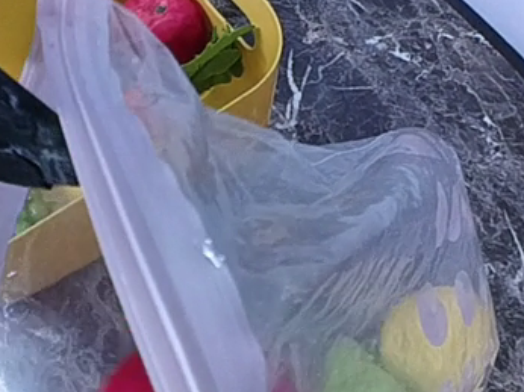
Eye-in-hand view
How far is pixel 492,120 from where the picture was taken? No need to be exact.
417 mm

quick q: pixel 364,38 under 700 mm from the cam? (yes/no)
yes

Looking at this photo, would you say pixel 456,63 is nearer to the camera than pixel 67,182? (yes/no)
no

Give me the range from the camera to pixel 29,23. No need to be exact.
387 mm

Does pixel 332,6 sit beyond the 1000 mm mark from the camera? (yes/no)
no

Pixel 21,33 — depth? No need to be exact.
390 mm

